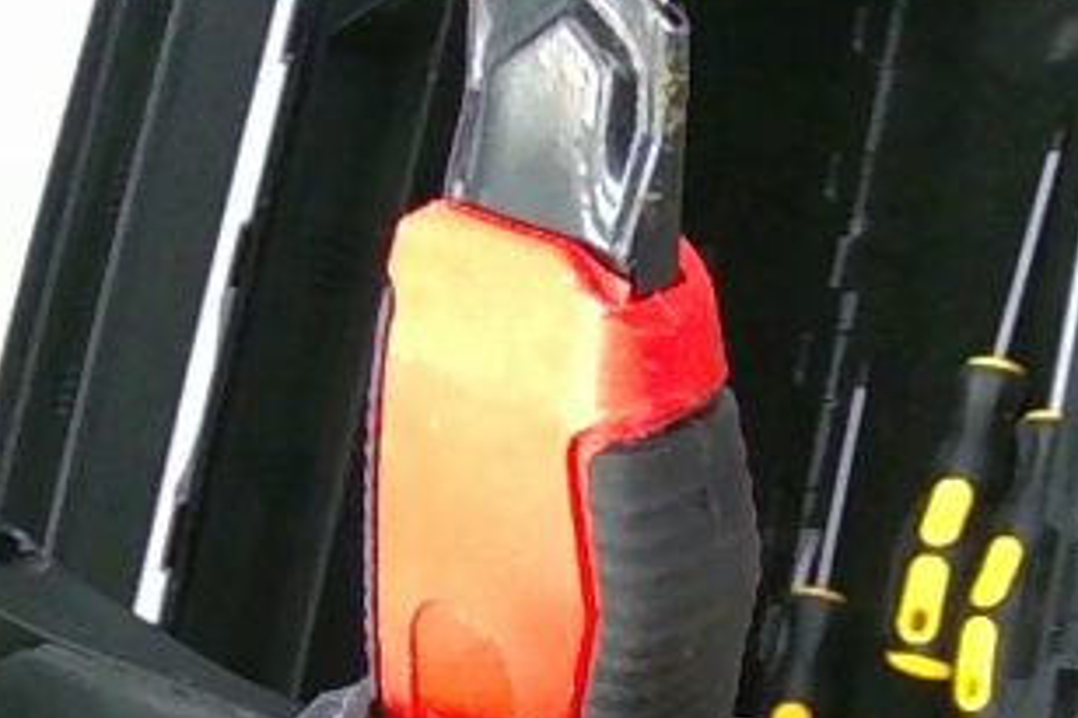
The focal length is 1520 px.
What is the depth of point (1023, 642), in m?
0.27
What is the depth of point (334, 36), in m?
0.47
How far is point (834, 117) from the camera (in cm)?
48.0
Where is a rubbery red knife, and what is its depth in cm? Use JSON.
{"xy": [519, 429], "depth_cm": 11.6}
